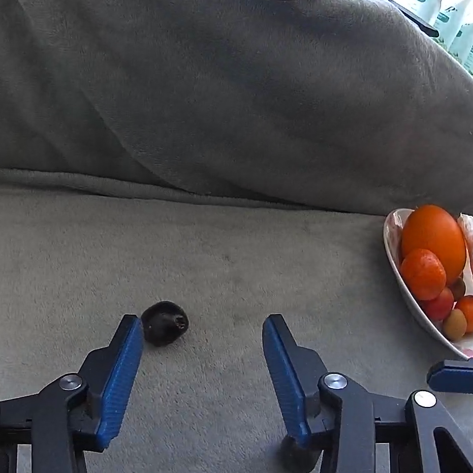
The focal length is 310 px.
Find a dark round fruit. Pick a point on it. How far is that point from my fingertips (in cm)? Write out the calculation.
Where the fingertips would meet: at (202, 323), depth ≈ 13.1 cm
Dark round fruit: at (165, 322), depth ≈ 15.0 cm
Forward = object depth - fingertip depth = 15.0 - 13.1 = 1.9 cm
Right of the fingertips ≈ -1.9 cm
Down from the fingertips ≈ 0.5 cm
Total distance = √(forward² + right² + down²) = √(1.9² + (-1.9)² + 0.5²) = 2.7 cm
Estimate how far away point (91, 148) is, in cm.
19.8
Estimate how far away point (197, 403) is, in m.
0.141
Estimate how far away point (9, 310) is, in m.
0.144
